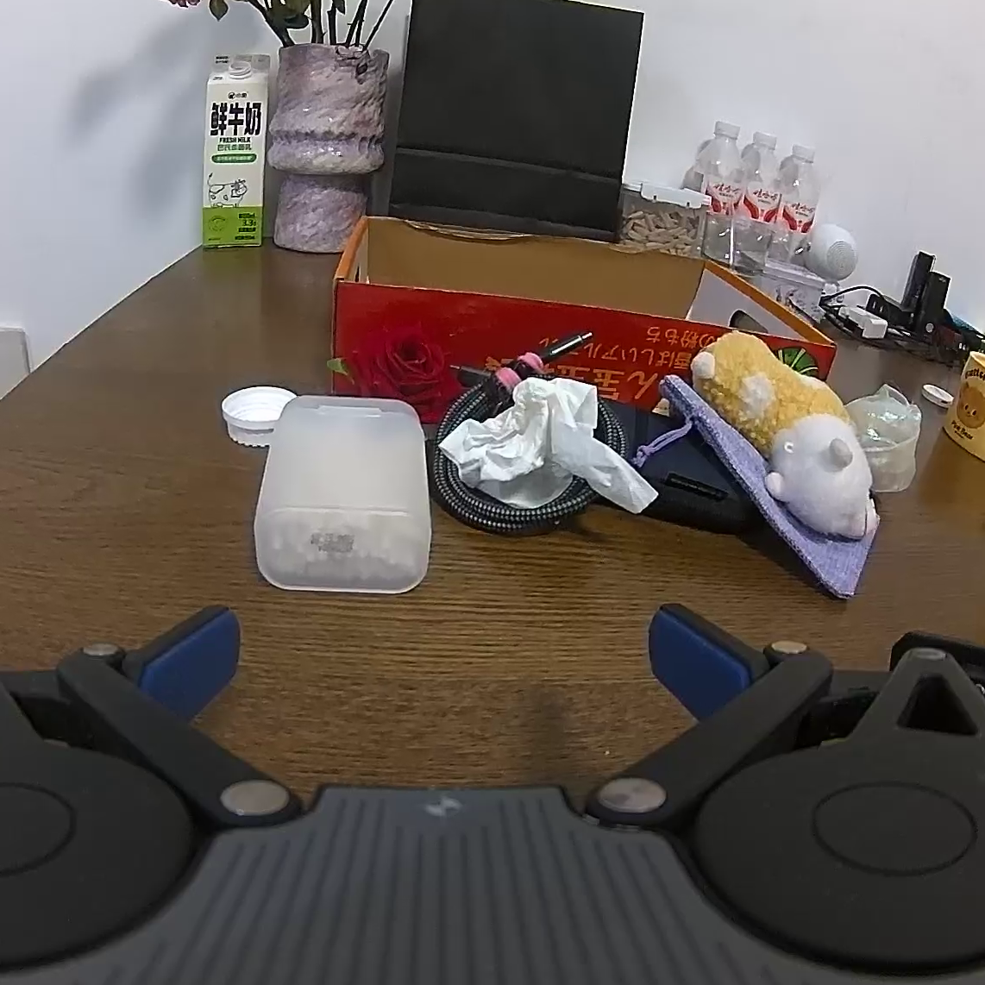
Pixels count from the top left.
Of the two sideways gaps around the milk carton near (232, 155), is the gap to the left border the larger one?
no
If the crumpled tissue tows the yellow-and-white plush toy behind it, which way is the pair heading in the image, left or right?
left
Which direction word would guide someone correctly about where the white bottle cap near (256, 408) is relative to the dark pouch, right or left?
left
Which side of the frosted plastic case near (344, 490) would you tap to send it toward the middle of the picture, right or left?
left
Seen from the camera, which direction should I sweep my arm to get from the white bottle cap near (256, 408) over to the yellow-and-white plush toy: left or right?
right
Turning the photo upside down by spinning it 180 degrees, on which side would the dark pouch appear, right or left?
left
